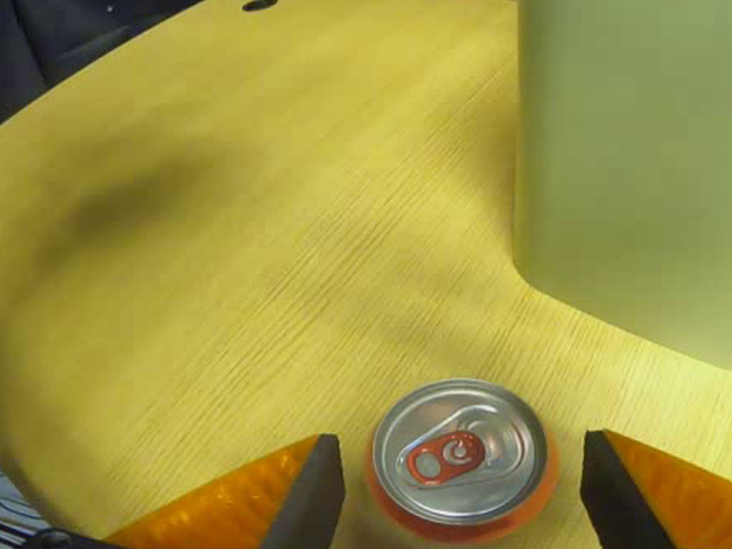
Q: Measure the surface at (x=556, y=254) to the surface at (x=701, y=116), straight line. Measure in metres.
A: approx. 0.125 metres
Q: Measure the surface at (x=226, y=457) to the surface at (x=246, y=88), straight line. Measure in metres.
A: approx. 0.390 metres
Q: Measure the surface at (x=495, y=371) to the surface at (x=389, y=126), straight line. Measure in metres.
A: approx. 0.246 metres
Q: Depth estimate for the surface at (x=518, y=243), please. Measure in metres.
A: approx. 0.278 metres
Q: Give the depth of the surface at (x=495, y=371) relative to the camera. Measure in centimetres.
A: approx. 26.2 centimetres
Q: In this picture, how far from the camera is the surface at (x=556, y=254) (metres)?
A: approx. 0.255 metres
